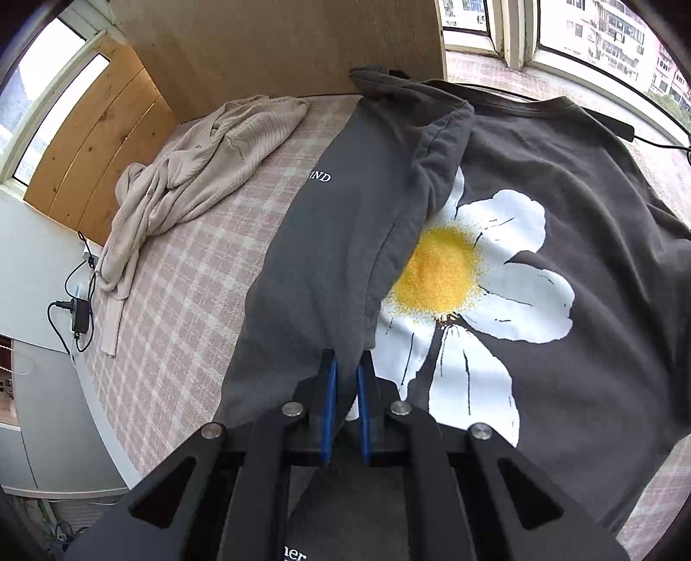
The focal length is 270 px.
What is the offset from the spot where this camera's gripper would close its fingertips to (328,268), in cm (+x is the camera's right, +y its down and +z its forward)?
(-1.1, -4.7, 1.4)

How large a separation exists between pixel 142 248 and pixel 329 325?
343 mm

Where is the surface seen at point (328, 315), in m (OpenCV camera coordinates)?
(-0.009, 0.014, 0.133)

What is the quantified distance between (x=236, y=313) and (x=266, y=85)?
0.291 metres

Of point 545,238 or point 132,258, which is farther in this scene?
point 132,258

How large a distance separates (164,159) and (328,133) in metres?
0.211

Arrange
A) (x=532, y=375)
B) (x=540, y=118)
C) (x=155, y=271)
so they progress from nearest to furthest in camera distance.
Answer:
(x=532, y=375) < (x=540, y=118) < (x=155, y=271)

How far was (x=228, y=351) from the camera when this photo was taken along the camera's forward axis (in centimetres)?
18.9

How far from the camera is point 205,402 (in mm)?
186

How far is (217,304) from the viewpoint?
206mm

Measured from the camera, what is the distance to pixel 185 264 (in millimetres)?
241

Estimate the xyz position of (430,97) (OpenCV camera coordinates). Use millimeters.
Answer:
(65, -146, 157)

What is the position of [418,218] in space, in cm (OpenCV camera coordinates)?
(4.0, -3.8, 14.0)

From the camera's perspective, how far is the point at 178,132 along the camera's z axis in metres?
0.393

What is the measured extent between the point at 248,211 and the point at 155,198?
14.2 cm

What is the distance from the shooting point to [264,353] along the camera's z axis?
14.0cm

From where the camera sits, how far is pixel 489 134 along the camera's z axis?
0.503 ft

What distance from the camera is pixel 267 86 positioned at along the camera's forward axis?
26.0 centimetres

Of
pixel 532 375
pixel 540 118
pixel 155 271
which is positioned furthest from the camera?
pixel 155 271

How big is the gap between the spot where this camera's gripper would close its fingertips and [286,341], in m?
0.034

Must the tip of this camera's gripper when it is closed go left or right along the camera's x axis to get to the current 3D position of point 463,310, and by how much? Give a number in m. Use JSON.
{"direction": "right", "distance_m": 0.064}

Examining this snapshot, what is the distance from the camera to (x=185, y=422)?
7.47 inches

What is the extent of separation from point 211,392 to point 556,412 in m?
0.243

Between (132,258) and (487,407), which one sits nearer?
(487,407)

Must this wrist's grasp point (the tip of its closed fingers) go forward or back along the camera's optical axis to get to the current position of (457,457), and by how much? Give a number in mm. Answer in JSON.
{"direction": "back", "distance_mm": 68}

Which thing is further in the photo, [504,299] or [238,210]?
[238,210]

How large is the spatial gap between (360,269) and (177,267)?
22.0 cm
